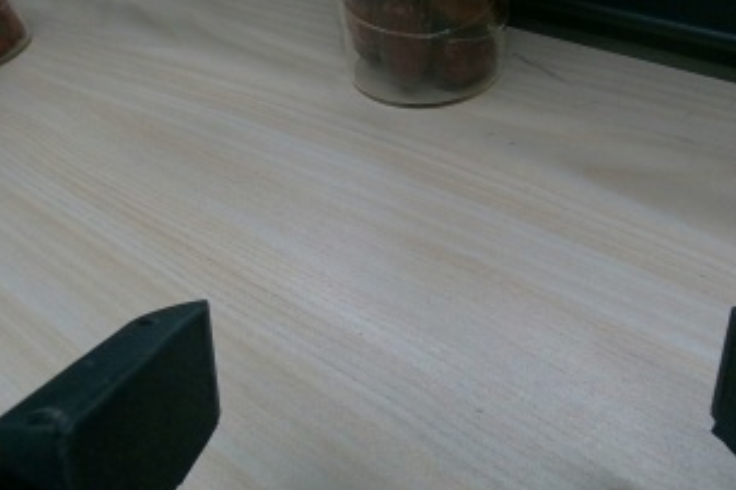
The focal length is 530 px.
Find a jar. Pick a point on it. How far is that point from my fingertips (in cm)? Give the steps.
Where the fingertips would meet: at (455, 314), depth ≈ 11.2 cm
Jar: at (423, 39), depth ≈ 18.8 cm
Forward = object depth - fingertip depth = 18.8 - 11.2 = 7.6 cm
Right of the fingertips ≈ -0.6 cm
Down from the fingertips ≈ -9.4 cm
Total distance = √(forward² + right² + down²) = √(7.6² + (-0.6)² + (-9.4)²) = 12.1 cm
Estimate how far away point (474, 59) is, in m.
0.198
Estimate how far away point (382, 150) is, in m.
0.188
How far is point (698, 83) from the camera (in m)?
0.204
